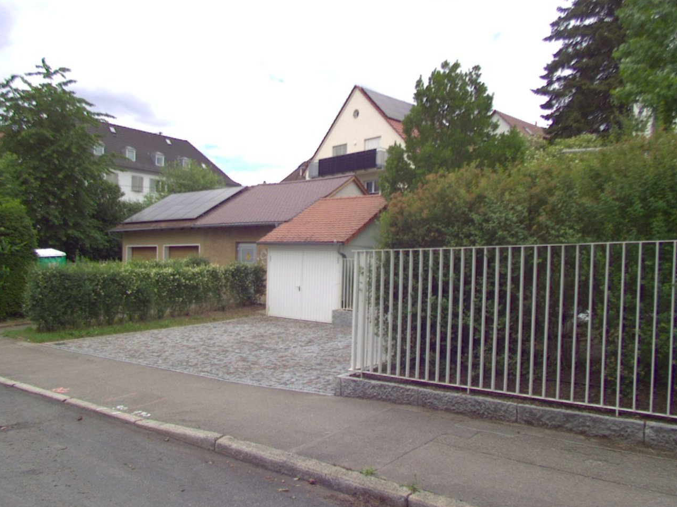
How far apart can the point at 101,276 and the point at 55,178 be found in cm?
1695

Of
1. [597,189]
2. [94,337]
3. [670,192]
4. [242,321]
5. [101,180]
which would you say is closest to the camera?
[670,192]

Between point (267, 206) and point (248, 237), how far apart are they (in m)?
1.43

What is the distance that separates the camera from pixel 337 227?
16093 millimetres

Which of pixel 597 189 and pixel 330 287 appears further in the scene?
pixel 330 287

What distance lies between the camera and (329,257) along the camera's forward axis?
15.6 m

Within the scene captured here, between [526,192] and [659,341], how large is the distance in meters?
1.77

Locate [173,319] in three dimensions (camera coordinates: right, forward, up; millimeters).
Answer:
(-4783, 14880, -1849)

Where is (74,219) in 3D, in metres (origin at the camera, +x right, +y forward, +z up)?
(-14.01, 27.01, 1.75)

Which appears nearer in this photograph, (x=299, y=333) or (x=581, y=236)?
(x=581, y=236)

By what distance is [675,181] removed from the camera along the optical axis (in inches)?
184

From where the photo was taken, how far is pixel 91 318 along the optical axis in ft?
43.9

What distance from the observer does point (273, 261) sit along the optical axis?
16.9 metres

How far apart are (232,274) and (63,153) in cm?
1521

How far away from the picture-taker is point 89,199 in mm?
26883

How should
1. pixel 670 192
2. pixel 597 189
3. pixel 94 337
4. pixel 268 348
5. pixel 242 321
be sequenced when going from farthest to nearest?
pixel 242 321 → pixel 94 337 → pixel 268 348 → pixel 597 189 → pixel 670 192

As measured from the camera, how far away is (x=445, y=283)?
6.13 m

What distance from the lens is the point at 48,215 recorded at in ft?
84.7

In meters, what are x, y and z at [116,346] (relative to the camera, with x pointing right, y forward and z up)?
(-4.50, 10.31, -1.83)

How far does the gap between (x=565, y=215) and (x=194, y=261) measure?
16214 mm

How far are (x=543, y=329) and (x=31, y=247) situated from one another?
14.3 m

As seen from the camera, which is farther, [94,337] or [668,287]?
[94,337]

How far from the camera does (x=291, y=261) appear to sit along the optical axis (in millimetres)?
16484
